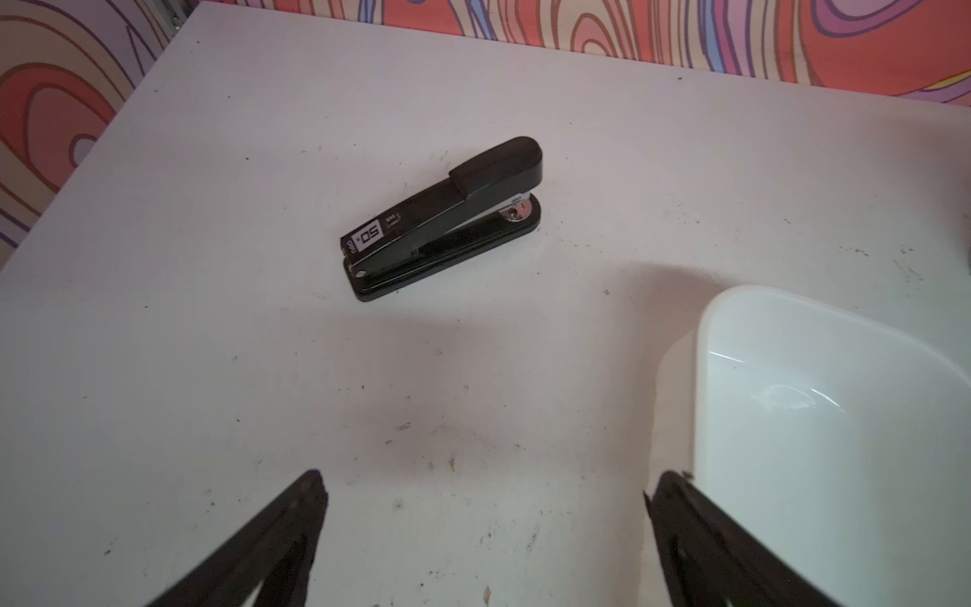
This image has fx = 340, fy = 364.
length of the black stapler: 143 millimetres
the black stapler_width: 56 millimetres
